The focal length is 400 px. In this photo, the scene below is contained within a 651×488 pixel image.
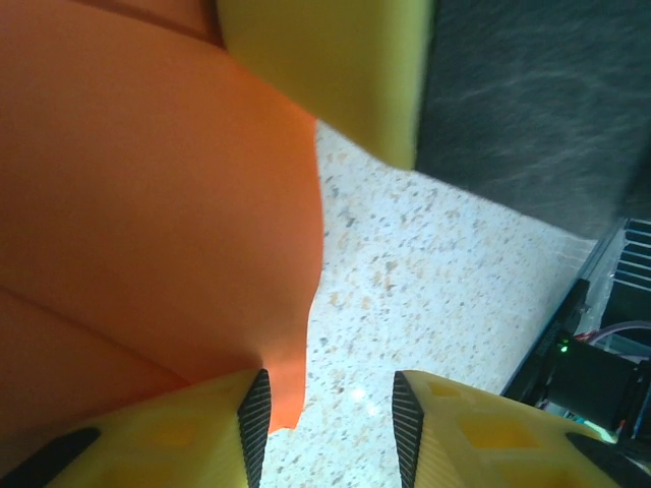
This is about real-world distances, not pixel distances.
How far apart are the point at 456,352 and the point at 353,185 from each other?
13.4 centimetres

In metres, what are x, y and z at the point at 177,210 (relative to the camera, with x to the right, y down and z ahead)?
(-0.027, -0.006, 0.072)

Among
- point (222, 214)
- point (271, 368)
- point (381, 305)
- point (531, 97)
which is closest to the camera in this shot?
point (531, 97)

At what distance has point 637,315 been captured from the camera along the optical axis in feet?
1.878

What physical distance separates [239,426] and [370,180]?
0.070 metres

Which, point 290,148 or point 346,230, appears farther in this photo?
point 346,230

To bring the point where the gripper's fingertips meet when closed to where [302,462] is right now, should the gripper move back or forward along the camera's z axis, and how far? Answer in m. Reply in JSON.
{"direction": "forward", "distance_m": 0.035}

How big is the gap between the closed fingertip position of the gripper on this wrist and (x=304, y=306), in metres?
0.023

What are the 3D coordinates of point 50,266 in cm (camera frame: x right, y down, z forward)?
(-4.2, 0.4, 6.0)

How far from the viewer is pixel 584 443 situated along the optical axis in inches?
2.31

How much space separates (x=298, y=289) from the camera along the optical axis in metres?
0.102

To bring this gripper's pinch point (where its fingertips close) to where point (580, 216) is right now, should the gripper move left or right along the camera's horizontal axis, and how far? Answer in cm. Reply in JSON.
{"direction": "right", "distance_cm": 3.5}

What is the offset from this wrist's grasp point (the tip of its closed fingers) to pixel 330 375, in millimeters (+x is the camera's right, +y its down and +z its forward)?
(0, 7, 31)

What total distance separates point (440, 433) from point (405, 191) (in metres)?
0.078

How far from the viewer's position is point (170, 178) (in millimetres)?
69

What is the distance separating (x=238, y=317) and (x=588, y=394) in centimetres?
35.0

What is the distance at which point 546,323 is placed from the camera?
1.156ft

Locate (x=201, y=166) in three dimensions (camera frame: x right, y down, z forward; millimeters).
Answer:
(-23, -14, 73)

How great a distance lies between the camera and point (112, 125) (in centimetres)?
6.0

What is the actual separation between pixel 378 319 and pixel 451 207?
52 millimetres

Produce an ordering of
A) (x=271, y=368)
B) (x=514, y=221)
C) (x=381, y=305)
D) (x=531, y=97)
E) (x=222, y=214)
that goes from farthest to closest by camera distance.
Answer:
(x=514, y=221) → (x=381, y=305) → (x=271, y=368) → (x=222, y=214) → (x=531, y=97)

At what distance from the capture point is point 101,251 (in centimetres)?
6.5

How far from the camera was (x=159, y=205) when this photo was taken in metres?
0.069

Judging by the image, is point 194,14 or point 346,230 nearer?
point 194,14

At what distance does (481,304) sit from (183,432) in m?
0.181

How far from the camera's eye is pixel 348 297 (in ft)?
0.391

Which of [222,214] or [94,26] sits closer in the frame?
[94,26]
